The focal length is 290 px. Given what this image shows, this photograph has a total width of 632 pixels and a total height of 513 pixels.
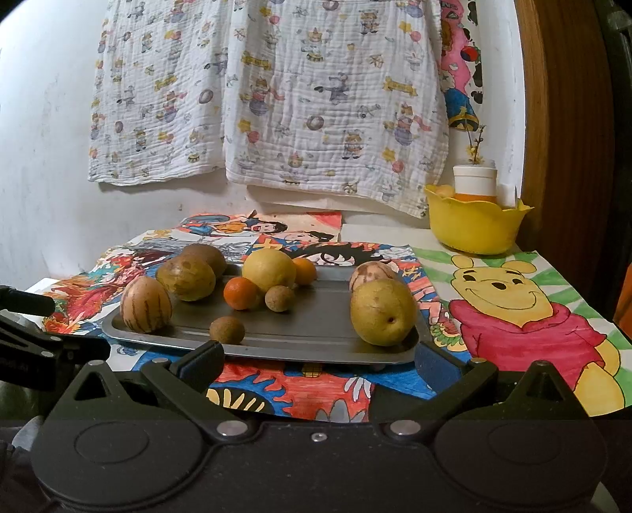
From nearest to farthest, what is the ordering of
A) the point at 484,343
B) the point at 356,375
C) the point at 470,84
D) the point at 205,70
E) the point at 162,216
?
the point at 356,375 < the point at 484,343 < the point at 470,84 < the point at 205,70 < the point at 162,216

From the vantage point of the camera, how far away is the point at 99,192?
2.348ft

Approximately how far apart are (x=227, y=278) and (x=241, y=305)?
9.3cm

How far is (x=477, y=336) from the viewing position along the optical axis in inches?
9.90

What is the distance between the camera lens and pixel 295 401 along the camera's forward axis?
18.5 cm

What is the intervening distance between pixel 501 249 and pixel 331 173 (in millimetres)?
366

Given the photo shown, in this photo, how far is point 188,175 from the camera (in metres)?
0.622

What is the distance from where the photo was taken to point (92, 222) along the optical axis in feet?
2.500

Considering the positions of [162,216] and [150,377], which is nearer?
[150,377]

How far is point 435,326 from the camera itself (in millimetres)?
241

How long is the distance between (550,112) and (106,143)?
108.6cm

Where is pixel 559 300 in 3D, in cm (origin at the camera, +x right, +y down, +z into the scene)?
(32.7, 3.9, 30.3)

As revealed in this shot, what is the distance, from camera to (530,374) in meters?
0.068

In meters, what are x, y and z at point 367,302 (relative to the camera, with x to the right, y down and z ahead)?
(0.035, 0.023, 0.214)

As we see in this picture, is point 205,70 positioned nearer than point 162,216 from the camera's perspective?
Yes

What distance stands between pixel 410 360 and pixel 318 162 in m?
0.491

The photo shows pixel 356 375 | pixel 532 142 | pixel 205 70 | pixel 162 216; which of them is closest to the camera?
pixel 356 375

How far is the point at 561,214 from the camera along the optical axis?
42.0 cm

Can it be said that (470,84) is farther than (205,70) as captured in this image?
No

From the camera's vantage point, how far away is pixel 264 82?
52.1 cm

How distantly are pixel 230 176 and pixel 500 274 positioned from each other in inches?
21.31

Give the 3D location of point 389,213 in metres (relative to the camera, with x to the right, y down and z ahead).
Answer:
(0.152, -0.127, 0.623)

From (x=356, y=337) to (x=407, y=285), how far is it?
0.127 m
